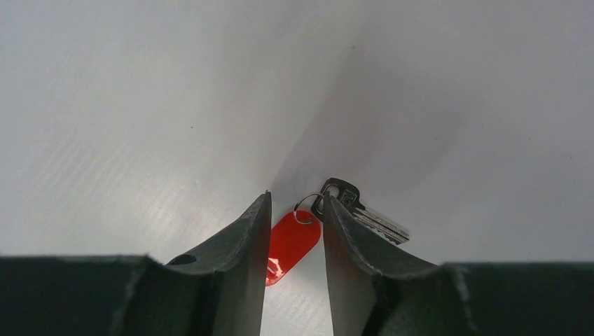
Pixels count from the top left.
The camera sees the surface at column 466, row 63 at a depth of 5.9 in.
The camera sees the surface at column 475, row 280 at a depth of 1.3 in.
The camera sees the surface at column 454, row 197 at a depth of 6.1 in.
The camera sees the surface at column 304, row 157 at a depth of 6.1 in.
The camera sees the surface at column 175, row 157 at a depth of 6.1 in.
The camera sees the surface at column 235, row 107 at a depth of 6.0 in.
